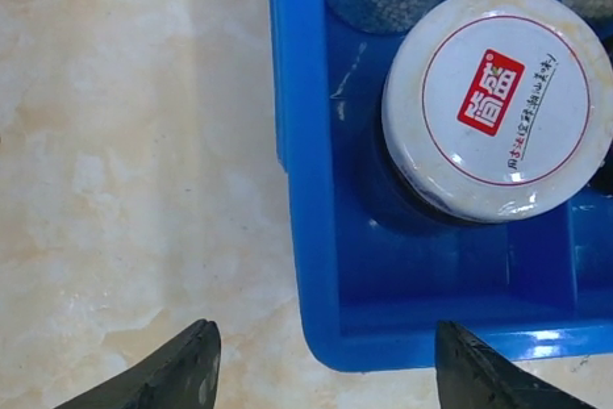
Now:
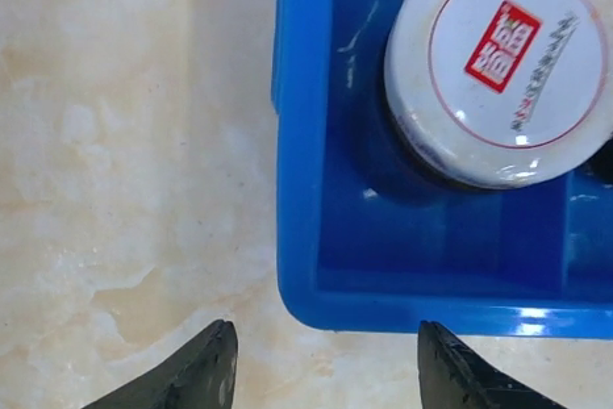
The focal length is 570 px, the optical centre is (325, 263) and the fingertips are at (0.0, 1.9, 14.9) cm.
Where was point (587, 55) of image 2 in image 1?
[571, 91]
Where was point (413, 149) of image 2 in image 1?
[418, 193]
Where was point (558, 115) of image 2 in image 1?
[550, 149]
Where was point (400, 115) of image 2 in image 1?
[402, 164]
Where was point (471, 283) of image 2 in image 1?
[485, 310]
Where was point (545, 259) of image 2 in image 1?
[554, 277]
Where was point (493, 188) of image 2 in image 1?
[497, 222]
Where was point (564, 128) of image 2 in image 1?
[558, 161]
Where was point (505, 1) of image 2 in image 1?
[488, 51]
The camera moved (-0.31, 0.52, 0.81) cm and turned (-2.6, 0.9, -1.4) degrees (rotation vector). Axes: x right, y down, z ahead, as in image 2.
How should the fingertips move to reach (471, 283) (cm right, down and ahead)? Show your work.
In image 1: (485, 310)
Lens distortion: small
Corrected for the turn = (485, 310) rotated by (2.6, -0.9, 1.4) degrees = (474, 288)
Shift in y = 288 - 283 = 5 px, too small to triangulate
Estimated depth ≈ 21.5 cm
Right of the camera = (x - centre x) · depth / focal length = (471 - 325) · 21.5 / 570 = 5.5 cm
Down from the camera = (y - centre y) · depth / focal length = (283 - 263) · 21.5 / 570 = 0.8 cm
Offset = (right, down, depth) - fingertips = (5.5, 0.8, 21.5) - (0.0, 1.9, 14.9) = (5.5, -1.1, 6.6) cm
Is that point where the fingertips would close? no
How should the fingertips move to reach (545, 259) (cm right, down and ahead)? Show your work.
In image 1: (554, 277)
Lens distortion: small
Corrected for the turn = (554, 277) rotated by (2.6, -0.9, 1.4) degrees = (544, 257)
Shift in y = 257 - 259 = -2 px, too small to triangulate
Estimated depth ≈ 20.5 cm
Right of the camera = (x - centre x) · depth / focal length = (545 - 325) · 20.5 / 570 = 7.9 cm
Down from the camera = (y - centre y) · depth / focal length = (259 - 263) · 20.5 / 570 = -0.1 cm
Offset = (right, down, depth) - fingertips = (7.9, -0.1, 20.5) - (0.0, 1.9, 14.9) = (7.9, -2.0, 5.6) cm
Is that point where the fingertips would close? no
